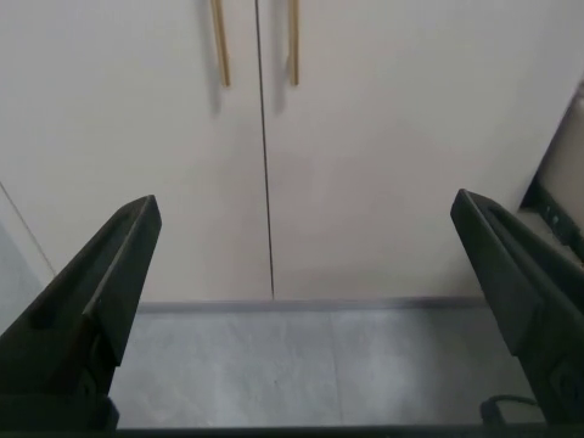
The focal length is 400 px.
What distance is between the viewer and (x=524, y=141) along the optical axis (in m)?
0.559

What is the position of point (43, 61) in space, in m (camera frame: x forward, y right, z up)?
(0.444, -0.286, 0.181)

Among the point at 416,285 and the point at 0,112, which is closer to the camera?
the point at 0,112

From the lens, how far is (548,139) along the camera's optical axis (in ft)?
1.835

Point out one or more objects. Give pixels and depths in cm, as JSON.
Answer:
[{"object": "cream double cabinet doors", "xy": [378, 158], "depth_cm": 56.2}]

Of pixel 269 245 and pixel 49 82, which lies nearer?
pixel 49 82

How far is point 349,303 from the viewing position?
2.776ft

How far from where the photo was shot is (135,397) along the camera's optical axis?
718 mm

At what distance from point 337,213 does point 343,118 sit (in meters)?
0.162

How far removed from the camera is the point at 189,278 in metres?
0.702

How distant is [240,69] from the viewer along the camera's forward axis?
0.464m

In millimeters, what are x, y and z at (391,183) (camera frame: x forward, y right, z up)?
(591, 145, 53)

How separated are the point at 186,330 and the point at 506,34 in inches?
28.99

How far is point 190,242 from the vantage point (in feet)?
2.116

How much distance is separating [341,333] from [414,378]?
0.161 m

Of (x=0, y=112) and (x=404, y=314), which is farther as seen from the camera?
(x=404, y=314)

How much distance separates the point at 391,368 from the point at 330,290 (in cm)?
20.0

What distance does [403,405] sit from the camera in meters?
0.722
